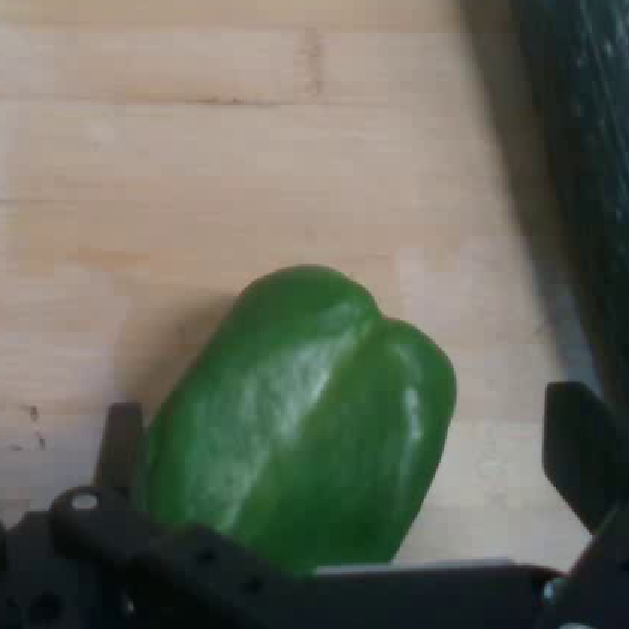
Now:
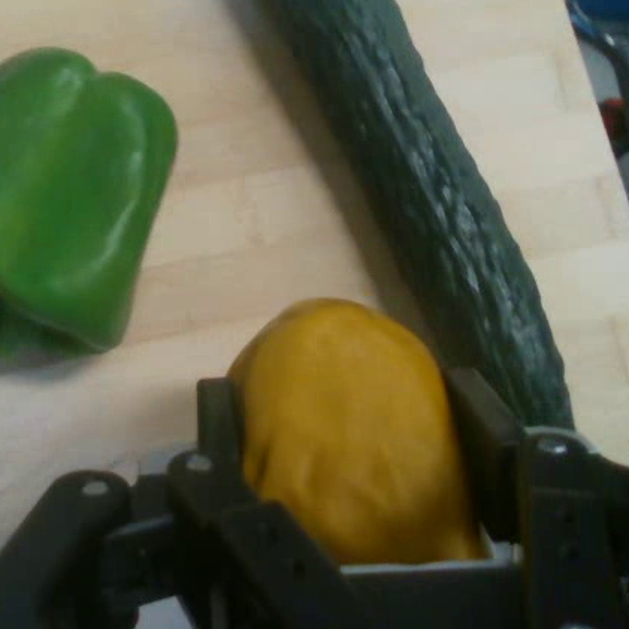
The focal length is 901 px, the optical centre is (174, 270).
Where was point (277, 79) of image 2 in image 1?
[555, 311]
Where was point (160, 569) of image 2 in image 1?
moved
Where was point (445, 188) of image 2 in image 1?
out of view
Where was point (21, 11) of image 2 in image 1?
[281, 173]
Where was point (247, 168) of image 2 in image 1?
[500, 408]
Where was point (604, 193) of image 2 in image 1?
out of view
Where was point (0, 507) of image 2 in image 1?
out of view
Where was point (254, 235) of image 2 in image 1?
[494, 491]
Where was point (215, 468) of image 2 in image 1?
out of view
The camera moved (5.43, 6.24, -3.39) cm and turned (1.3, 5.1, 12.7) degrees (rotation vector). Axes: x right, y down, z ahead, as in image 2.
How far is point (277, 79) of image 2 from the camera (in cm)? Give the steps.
Match in image 1: (555, 311)
Lens distortion: small
Without the rotation = (555, 311) rotated by (-1.3, -5.1, -12.7) degrees = (466, 256)
Disparity in x = 466 − 277 = 189 px
Pixels from centre = 466 − 174 = 292 px
Depth = (focal length × move right − pixels from centre × move ahead) ÷ disparity = (901 × 5.43 − 292 × (-3.39)) ÷ 189 = (4892.43 − (-989.88)) ÷ 189 = 5882.31 ÷ 189 = 31.1 cm
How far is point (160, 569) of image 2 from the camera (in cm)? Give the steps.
Match in image 1: it moved, so can't triangulate
Depth by eye ≈ 13.4 cm
